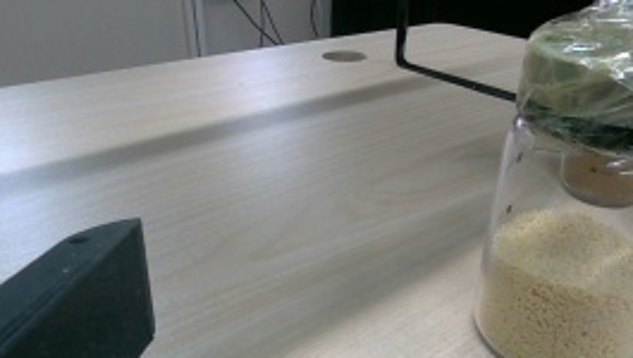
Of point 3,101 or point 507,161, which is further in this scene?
point 3,101

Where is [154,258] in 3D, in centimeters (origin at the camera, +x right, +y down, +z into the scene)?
(-7.3, 3.6, 23.9)

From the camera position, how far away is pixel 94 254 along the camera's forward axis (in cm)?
7.3

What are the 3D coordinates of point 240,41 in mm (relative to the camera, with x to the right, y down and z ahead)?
(-260, -472, 1827)

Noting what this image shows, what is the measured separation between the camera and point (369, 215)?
270 millimetres

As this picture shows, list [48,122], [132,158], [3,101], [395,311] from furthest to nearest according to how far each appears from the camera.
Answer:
[3,101] → [48,122] → [132,158] → [395,311]

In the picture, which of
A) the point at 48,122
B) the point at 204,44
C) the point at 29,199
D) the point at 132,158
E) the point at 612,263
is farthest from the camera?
the point at 204,44

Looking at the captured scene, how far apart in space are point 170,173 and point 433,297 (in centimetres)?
18.0

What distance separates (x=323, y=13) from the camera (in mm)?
1964

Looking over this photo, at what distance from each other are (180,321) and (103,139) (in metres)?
0.205

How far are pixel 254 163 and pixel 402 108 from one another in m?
0.151

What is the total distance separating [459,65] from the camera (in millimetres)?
535

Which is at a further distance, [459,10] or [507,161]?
[459,10]

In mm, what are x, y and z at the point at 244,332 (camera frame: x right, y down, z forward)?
(-26, 58, 194)

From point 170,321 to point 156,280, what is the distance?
2.8 cm

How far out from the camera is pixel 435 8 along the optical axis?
1475 millimetres

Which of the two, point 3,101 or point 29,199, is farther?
point 3,101

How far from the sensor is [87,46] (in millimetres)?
1568

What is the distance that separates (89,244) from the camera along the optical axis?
77 mm

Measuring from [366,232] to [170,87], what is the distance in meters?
0.291

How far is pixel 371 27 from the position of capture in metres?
1.554

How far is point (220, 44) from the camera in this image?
1.791 m

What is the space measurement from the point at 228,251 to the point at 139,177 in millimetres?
100
